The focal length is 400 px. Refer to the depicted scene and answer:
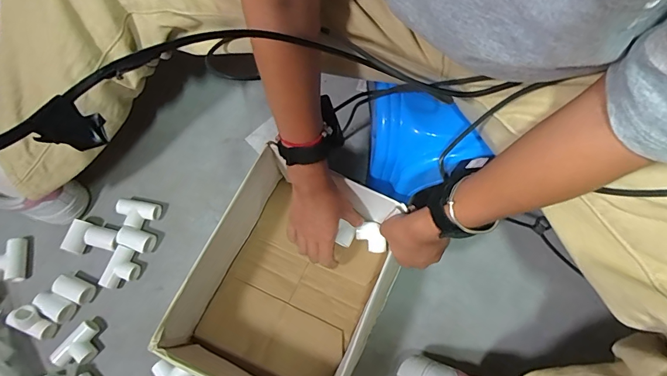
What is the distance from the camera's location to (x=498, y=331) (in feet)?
1.848

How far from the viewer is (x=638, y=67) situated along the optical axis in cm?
21.0

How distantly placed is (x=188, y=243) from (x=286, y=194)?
0.173 m

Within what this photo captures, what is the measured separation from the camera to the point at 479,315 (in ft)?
1.876

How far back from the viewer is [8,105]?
490 mm

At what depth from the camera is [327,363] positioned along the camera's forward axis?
543 millimetres

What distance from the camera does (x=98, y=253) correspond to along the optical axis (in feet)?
2.034

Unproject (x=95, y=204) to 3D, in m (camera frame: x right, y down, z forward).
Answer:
(-0.390, 0.027, 0.651)

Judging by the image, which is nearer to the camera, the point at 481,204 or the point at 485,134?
the point at 481,204

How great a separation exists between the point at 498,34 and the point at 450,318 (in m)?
0.420

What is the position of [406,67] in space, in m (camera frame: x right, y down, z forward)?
(0.077, -0.128, 0.422)

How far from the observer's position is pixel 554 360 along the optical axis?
1.785 ft

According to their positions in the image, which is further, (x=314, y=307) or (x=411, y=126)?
(x=314, y=307)

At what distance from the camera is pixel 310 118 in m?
0.421

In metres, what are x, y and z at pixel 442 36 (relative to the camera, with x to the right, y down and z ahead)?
(0.085, -0.118, 0.311)

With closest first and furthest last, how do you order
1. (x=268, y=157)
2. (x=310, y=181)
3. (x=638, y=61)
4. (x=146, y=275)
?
(x=638, y=61), (x=310, y=181), (x=268, y=157), (x=146, y=275)

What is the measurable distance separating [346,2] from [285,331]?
0.433 metres

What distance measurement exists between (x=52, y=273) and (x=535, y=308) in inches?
28.41

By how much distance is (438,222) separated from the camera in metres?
0.385

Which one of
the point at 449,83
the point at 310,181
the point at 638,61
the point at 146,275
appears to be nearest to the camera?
the point at 638,61

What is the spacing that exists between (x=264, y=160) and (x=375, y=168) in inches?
6.02

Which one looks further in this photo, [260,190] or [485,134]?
[260,190]

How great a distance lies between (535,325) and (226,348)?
43.4cm
